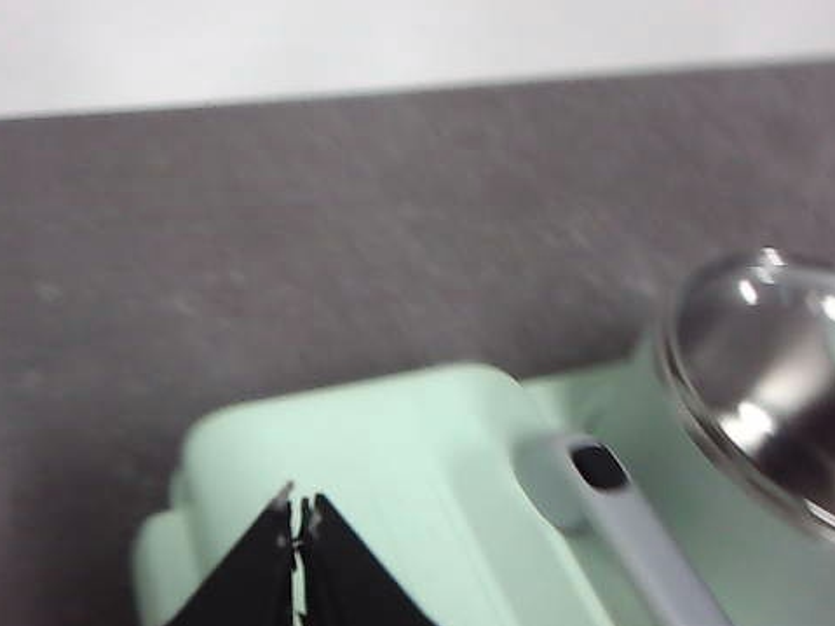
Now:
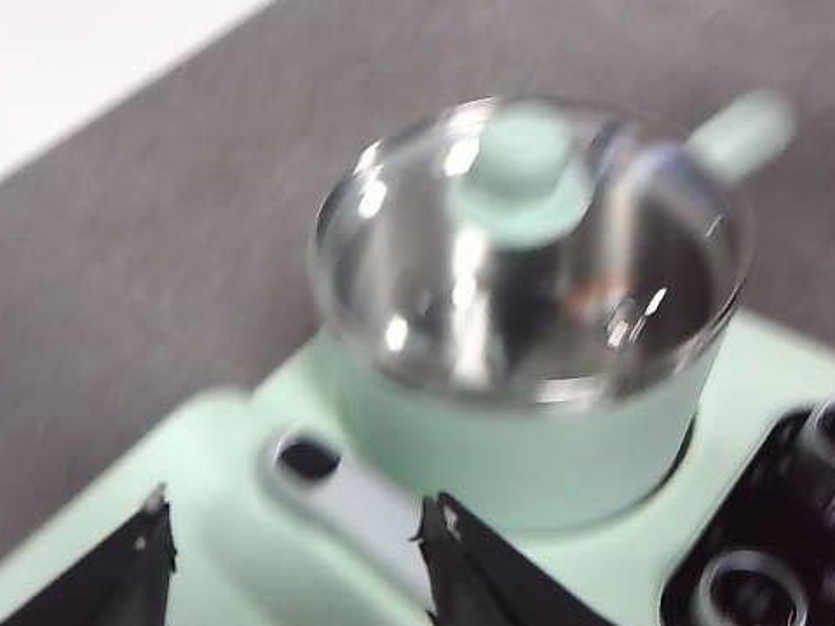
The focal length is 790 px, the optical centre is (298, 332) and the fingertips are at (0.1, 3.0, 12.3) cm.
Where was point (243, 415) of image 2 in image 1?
[519, 398]
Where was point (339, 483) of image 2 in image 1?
[622, 501]
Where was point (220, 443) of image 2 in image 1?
[490, 409]
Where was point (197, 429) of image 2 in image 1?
[468, 388]
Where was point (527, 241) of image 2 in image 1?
out of view
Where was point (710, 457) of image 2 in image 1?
out of view
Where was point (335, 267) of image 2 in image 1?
[677, 328]
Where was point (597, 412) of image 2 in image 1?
out of view
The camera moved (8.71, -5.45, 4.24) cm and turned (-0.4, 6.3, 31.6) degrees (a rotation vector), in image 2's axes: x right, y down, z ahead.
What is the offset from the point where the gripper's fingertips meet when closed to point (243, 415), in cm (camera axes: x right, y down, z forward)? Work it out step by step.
In image 1: (519, 398)
Lens distortion: small
With the camera's turn undone = (519, 398) rotated by (0.4, -6.3, -31.6) degrees = (432, 292)
Parallax in x = 432 − 243 = 189 px
Pixels from centre = 432 − 298 = 134 px
Depth = (focal length × move right − pixels from centre × move ahead) ÷ parallax = (790 × 8.71 − 134 × 4.24) ÷ 189 = (6880.9 − 568.16) ÷ 189 = 6312.74 ÷ 189 = 33.4 cm
Right of the camera = (x − centre x) × depth ÷ focal length = (243 − 298) × 33.4 ÷ 790 = -2.3 cm
Down from the camera = (y − centre y) × depth ÷ focal length = (415 − 332) × 33.4 ÷ 790 = 3.5 cm
Offset = (right, down, depth) − fingertips = (-2.3, 3.5, 33.4) − (0.1, 3.0, 12.3) = (-2.4, 0.5, 21.1) cm
Between the fingers? no
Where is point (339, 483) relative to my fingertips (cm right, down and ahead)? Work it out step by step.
In image 1: (622, 501)
Lens distortion: small
With the camera's turn undone = (622, 501) rotated by (0.4, -6.3, -31.6) degrees = (565, 325)
Parallax in x = 565 − 339 = 226 px
Pixels from centre = 565 − 298 = 267 px
Depth = (focal length × move right − pixels from centre × move ahead) ÷ parallax = (790 × 8.71 − 267 × 4.24) ÷ 226 = (6880.9 − 1132.08) ÷ 226 = 5748.82 ÷ 226 = 25.4 cm
Right of the camera = (x − centre x) × depth ÷ focal length = (339 − 298) × 25.4 ÷ 790 = 1.3 cm
Down from the camera = (y − centre y) × depth ÷ focal length = (483 − 332) × 25.4 ÷ 790 = 4.9 cm
Offset = (right, down, depth) − fingertips = (1.3, 4.9, 25.4) − (0.1, 3.0, 12.3) = (1.2, 1.9, 13.1) cm
Between the fingers? no
